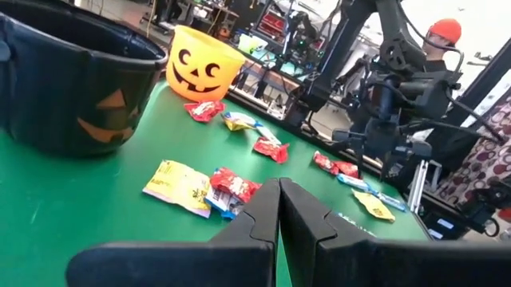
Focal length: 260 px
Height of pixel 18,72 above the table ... 9.5 centimetres
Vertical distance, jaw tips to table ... 16.5 centimetres
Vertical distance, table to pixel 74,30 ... 10.4 centimetres
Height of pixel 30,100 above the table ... 7.1 centimetres
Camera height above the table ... 21.9 centimetres
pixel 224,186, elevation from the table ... 2.5 centimetres
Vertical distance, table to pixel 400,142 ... 15.1 centimetres
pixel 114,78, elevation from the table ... 11.6 centimetres
